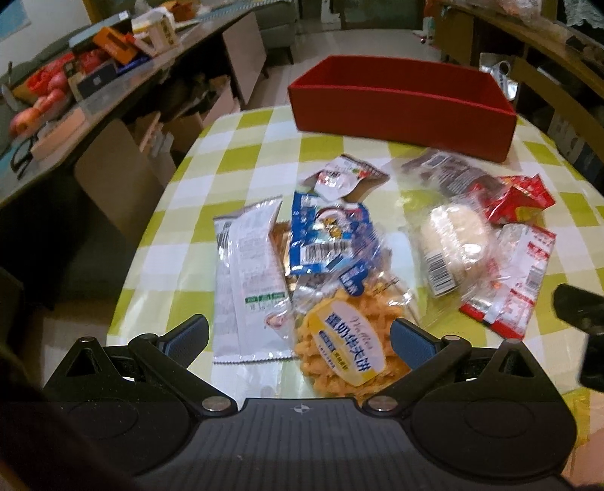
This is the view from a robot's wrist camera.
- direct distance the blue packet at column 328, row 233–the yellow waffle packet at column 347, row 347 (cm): 9.3
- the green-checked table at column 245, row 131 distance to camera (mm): 402
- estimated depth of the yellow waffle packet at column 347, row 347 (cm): 16.4
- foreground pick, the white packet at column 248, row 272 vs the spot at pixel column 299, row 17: white packet at column 248, row 272
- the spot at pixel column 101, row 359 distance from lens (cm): 6.7
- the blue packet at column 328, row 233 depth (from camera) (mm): 221
